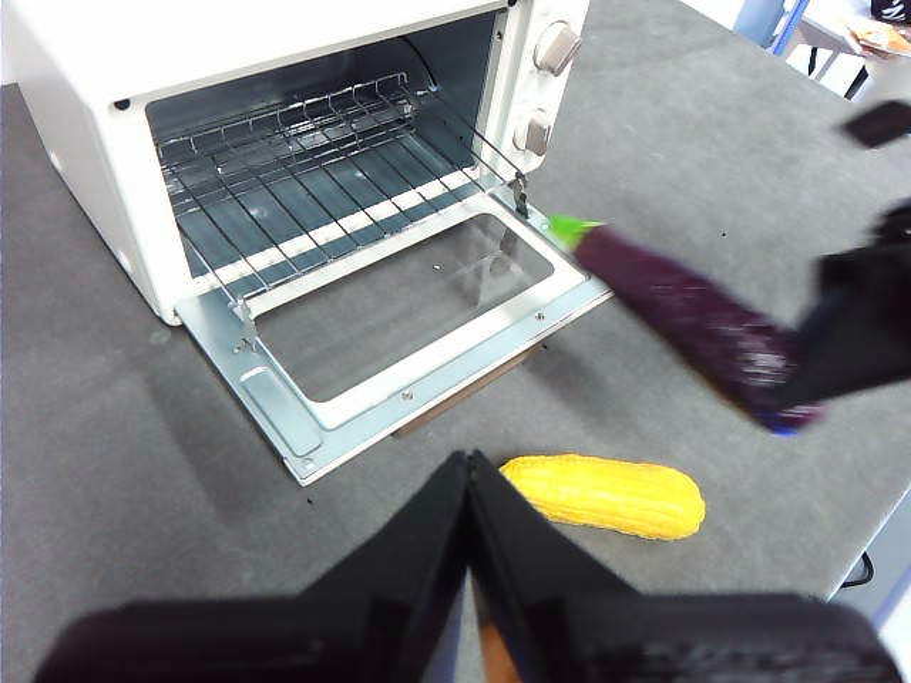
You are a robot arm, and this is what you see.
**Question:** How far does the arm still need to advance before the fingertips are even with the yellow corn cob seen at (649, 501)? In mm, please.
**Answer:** 237mm

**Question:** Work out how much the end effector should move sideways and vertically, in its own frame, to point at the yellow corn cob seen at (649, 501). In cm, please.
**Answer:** 11.3cm to the right / 16.2cm down

